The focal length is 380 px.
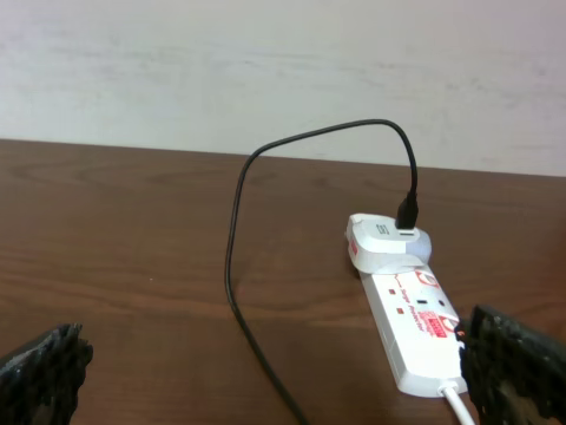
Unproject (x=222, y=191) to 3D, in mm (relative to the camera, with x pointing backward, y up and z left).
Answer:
(-496, 27, 80)

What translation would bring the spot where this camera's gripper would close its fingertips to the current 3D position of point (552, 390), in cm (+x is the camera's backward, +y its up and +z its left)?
(2.5, 0.3, -5.3)

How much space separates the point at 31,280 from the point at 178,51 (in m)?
0.357

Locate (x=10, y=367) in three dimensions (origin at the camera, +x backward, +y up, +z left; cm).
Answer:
(-6.8, -2.9, 5.1)

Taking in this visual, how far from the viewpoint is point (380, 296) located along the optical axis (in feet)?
1.053

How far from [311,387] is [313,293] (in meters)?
0.096

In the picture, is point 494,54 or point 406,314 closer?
point 406,314

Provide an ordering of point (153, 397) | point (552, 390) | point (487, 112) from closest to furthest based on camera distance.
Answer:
point (552, 390)
point (153, 397)
point (487, 112)

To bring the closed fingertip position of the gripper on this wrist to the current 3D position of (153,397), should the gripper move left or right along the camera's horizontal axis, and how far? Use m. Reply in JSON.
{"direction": "left", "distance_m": 0.080}

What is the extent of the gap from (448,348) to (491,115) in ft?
1.485

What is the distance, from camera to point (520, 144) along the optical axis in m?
0.629

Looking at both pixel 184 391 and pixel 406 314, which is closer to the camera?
pixel 184 391

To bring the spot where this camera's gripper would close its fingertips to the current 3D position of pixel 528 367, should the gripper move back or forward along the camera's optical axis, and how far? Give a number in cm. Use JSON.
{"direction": "back", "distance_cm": 1.9}

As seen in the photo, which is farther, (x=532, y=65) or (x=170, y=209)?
(x=532, y=65)

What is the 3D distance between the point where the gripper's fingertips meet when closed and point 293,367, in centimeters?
20.3

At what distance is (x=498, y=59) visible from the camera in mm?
560

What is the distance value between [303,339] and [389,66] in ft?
1.386

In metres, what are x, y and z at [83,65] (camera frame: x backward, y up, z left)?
(-0.527, 0.210, 0.286)

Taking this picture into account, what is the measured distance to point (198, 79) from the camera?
1.792 ft

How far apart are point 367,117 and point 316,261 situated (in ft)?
0.971

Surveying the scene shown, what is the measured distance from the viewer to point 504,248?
44.6cm

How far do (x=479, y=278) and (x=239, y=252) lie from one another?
243mm

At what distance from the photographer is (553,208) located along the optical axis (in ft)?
1.767

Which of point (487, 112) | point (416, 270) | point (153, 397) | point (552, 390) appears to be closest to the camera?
point (552, 390)

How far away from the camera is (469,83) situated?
0.576 m

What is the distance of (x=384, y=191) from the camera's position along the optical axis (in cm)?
53.6

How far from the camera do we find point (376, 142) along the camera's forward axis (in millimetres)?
619
